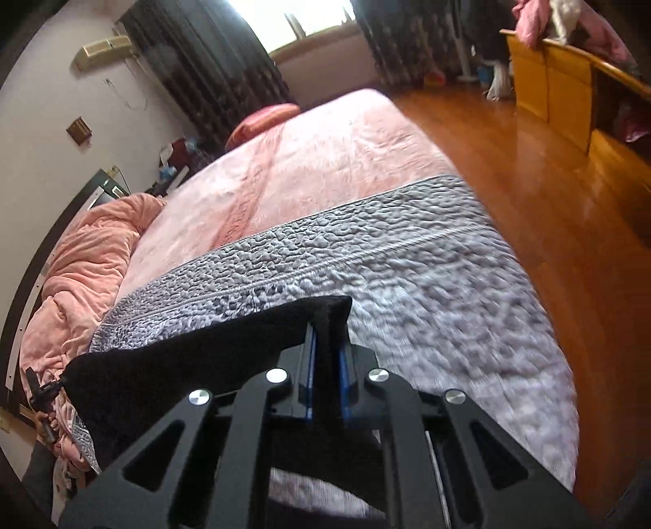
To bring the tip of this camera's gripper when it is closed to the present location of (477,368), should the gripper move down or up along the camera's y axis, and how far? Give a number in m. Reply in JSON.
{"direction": "down", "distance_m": 0.090}

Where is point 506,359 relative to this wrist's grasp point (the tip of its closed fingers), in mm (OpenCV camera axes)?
(226, 81, 109)

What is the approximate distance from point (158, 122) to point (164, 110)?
0.839ft

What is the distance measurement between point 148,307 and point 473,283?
2.929ft

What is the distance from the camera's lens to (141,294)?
76.4cm

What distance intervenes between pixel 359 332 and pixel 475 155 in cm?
135.1

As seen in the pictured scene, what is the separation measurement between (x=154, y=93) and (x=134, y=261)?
8.287 ft

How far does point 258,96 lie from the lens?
229.1 cm

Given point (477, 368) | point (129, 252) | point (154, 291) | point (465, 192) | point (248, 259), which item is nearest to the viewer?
point (477, 368)

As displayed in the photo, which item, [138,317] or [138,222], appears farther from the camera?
[138,222]

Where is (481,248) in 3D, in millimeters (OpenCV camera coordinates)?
(245, -29, 339)

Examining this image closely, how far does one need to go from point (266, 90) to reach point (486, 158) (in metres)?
2.368

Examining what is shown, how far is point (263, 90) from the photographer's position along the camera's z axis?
223.9 cm

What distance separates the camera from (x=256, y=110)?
2.419 meters

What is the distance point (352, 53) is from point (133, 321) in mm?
3038

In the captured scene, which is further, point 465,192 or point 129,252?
point 129,252

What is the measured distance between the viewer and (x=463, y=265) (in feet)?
1.108

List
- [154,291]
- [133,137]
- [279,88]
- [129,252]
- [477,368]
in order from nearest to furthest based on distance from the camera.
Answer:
1. [477,368]
2. [154,291]
3. [129,252]
4. [133,137]
5. [279,88]

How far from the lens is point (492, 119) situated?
4.179ft

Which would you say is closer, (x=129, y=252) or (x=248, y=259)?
(x=248, y=259)

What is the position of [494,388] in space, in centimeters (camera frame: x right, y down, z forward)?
(20.6, 14.9, 22.6)

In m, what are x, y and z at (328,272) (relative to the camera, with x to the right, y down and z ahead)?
(0.004, 0.011, 0.443)

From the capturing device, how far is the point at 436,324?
31.0 centimetres

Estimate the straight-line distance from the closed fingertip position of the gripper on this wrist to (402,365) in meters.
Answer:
0.216

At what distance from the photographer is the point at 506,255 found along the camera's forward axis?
0.307 m

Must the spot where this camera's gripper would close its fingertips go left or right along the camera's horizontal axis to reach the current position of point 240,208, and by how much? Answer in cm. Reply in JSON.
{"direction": "left", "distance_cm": 28.2}

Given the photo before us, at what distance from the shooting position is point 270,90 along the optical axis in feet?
7.338
